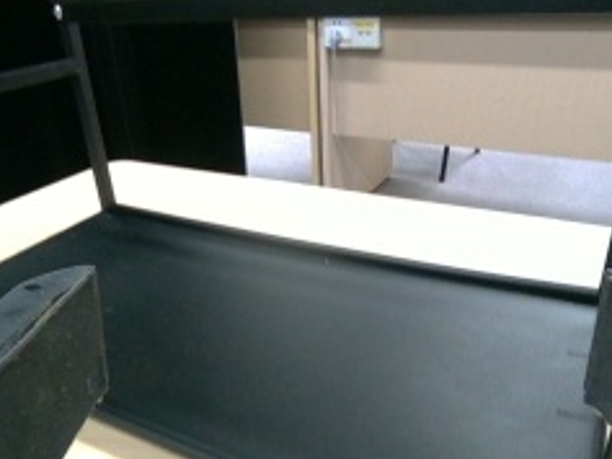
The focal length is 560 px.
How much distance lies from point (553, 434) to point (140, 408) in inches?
7.08

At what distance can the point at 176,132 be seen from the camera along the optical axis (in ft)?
5.107

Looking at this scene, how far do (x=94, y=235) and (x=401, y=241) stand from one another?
228mm

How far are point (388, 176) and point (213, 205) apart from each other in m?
1.971

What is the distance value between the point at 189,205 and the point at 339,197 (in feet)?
0.426

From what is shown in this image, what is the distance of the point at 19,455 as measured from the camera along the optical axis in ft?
0.226

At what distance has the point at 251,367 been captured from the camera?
273 mm

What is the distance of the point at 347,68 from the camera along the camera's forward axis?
1589mm

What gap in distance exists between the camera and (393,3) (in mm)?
276

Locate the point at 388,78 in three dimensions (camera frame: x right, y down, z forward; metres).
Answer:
(0.222, -0.407, 1.544)

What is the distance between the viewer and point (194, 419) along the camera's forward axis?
0.797 feet

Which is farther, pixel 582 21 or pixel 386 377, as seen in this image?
pixel 582 21

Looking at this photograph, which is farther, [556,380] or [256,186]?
[256,186]

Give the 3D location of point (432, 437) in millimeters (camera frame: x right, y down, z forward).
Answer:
(52, 86, 229)

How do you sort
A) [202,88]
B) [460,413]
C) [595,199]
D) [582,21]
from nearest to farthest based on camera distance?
[460,413], [582,21], [202,88], [595,199]

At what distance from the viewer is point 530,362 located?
0.882 ft

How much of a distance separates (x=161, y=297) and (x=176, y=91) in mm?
1274

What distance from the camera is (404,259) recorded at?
1.137 feet

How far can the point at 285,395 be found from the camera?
253mm

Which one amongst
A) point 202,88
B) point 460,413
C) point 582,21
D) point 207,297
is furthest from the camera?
point 202,88

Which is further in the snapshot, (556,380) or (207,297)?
(207,297)

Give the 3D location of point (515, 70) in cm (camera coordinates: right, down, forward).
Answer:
(50.2, -38.1, 138.0)

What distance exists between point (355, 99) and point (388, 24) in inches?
8.90
